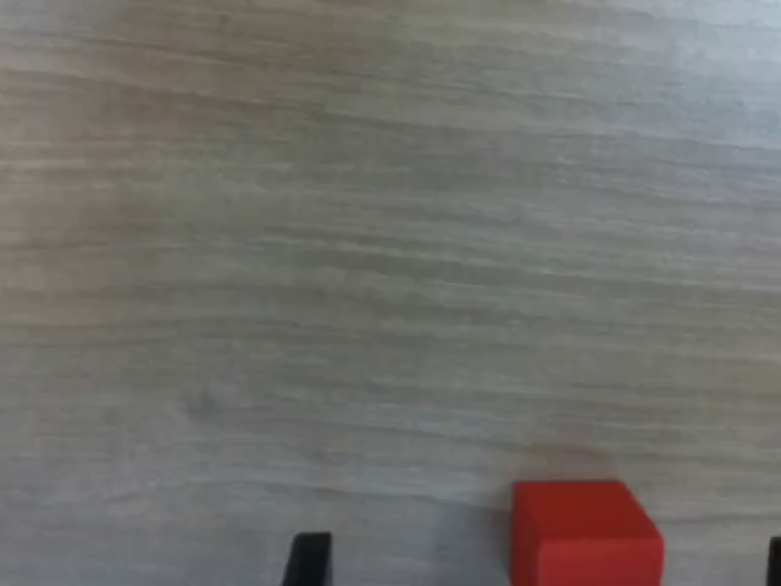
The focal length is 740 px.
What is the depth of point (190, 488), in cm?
16.6
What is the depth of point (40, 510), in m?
0.166
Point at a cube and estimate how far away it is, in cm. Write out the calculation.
Location: (581, 531)
Endpoints: (513, 533), (659, 533)
Span in the image = 659 - 513 = 146 px
Physical span ~ 3.2 cm
Depth = focal length * physical span / span in the image = 740 * 3.2 / 146 = 16.2 cm
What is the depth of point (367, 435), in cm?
16.6
